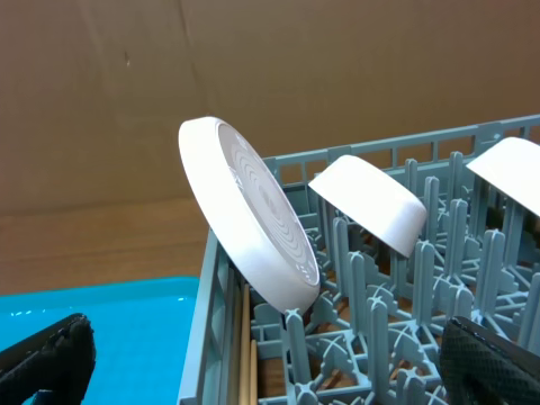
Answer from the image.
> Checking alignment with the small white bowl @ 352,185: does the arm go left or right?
Right.
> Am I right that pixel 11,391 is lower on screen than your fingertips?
Yes.
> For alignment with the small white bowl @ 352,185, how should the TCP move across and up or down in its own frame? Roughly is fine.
3 in right; 2 in down.
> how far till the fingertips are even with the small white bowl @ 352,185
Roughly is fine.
9 in.
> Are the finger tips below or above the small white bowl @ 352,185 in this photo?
Below.
